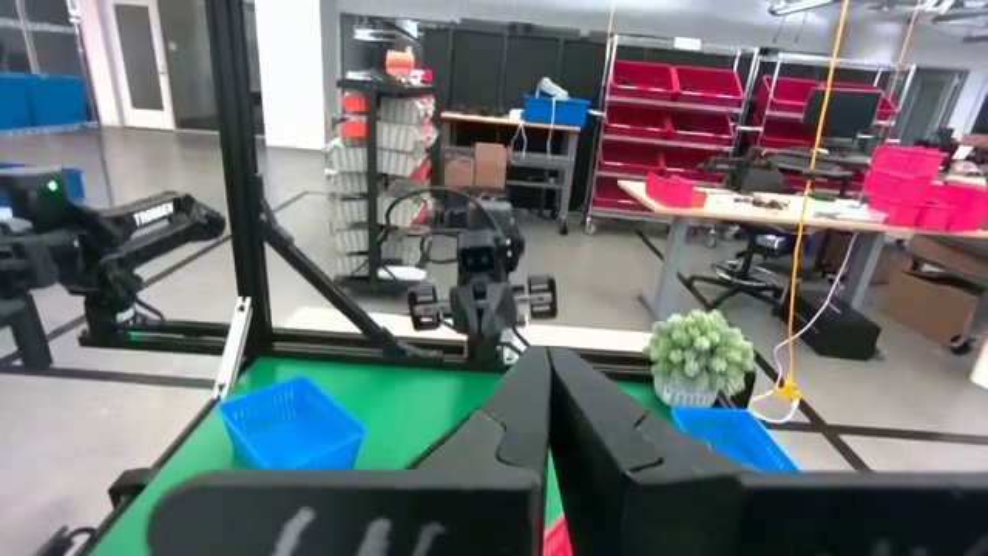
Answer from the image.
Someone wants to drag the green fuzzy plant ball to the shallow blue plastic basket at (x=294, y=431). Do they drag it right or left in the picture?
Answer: left
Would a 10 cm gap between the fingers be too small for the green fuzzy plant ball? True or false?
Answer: true
